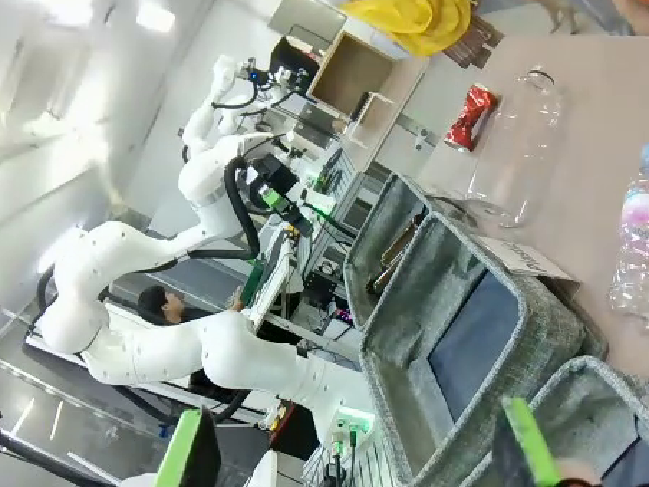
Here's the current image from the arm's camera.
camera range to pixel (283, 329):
105.9 inches
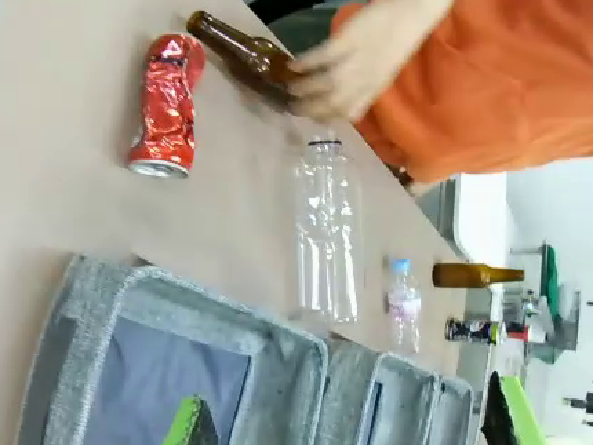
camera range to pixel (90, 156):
15.0 inches
